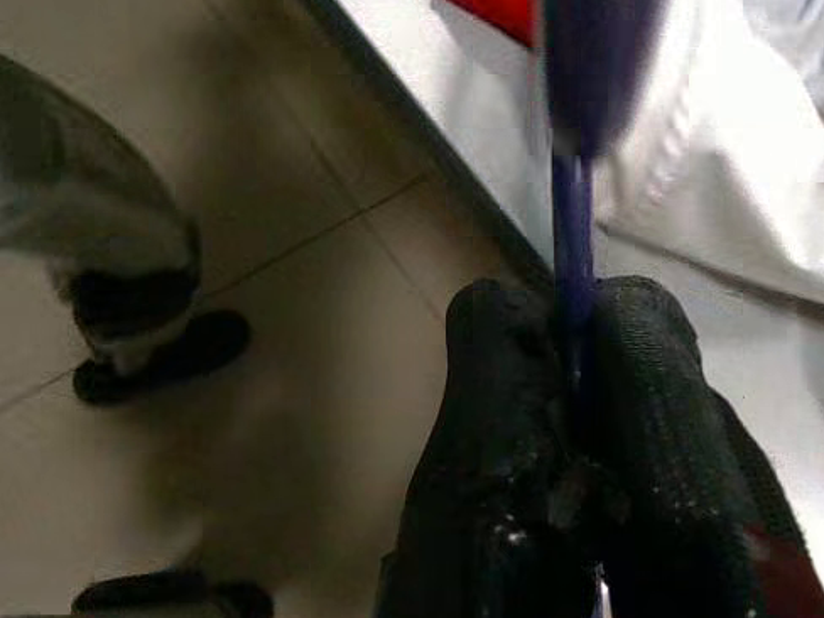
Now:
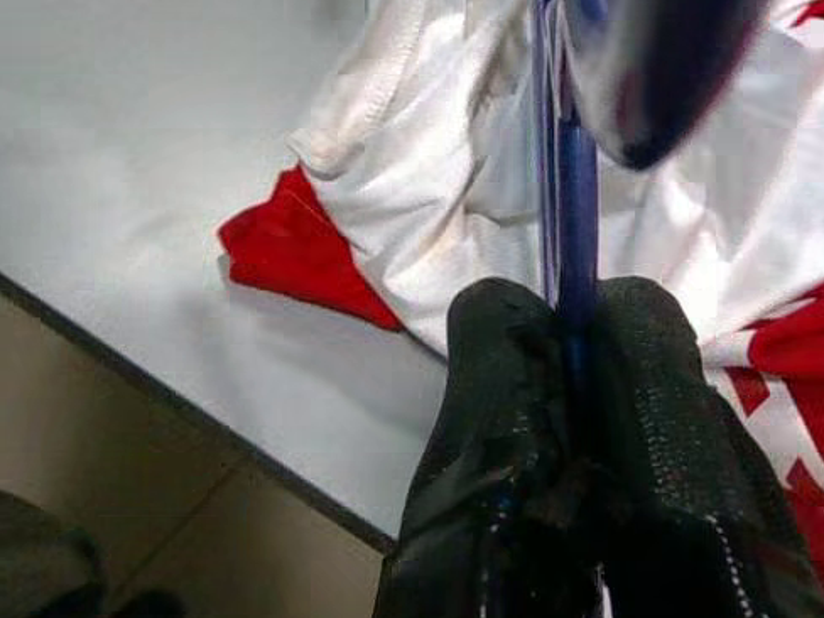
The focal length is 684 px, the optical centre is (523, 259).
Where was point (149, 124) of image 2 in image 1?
out of view
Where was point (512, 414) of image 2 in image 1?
on the gripper
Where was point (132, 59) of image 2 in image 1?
out of view
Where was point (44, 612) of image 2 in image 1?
[151, 280]
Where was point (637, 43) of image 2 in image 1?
on the gripper
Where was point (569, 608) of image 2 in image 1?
on the gripper
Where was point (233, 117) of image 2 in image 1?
out of view
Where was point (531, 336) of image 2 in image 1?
on the gripper
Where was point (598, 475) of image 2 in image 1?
on the gripper
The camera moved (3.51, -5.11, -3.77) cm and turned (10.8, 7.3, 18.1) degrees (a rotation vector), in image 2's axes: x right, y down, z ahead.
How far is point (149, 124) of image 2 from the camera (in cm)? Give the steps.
In image 1: out of view, so can't triangulate
Estimated depth: about 27.2 cm
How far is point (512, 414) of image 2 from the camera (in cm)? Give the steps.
In image 1: it moves with the camera, so can't triangulate
Estimated depth: about 6.5 cm
